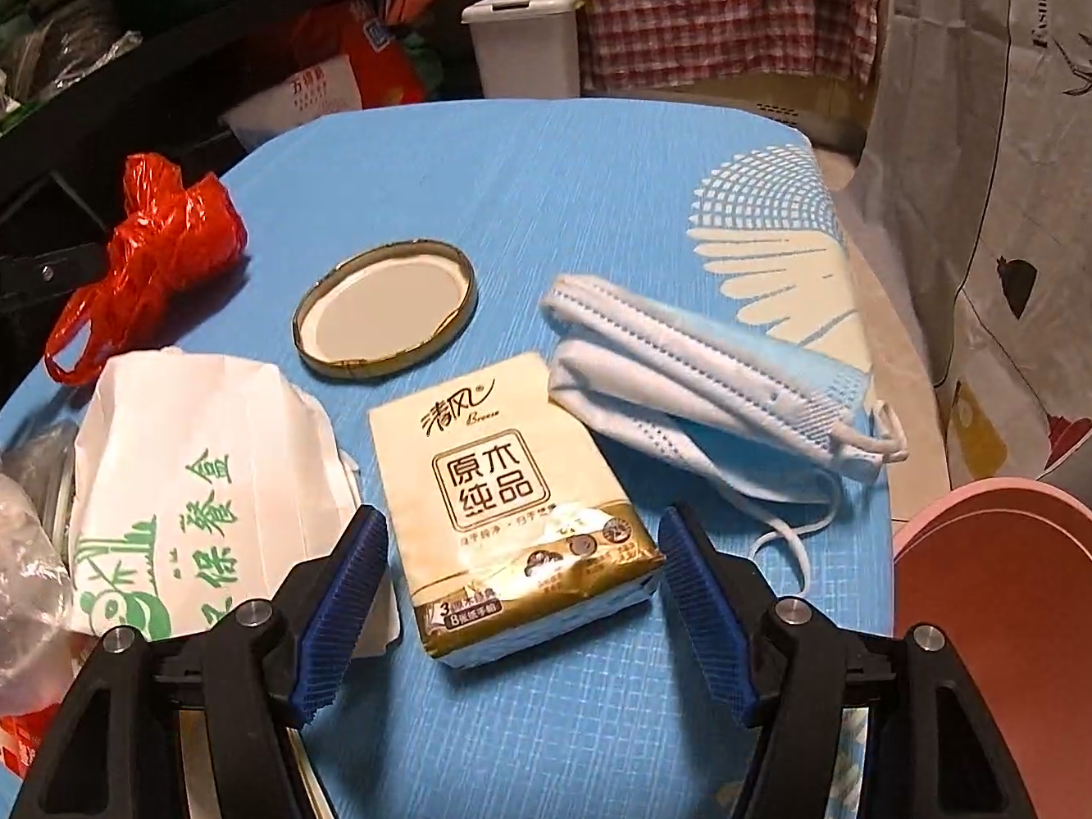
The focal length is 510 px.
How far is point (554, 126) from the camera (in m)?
0.311
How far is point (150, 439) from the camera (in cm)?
10.1
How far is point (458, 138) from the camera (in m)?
0.315
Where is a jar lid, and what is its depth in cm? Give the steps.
Position in the image: (387, 316)
Endpoints: (297, 350), (473, 271)
Apparent size = √((473 - 297)² + (350 - 271)²) = 193 px
Real size ≈ 7.8 cm
Depth = focal length · real size / apparent size = 510 · 7.8 / 193 = 20.6 cm
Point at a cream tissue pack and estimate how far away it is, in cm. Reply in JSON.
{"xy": [506, 501], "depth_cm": 11.0}
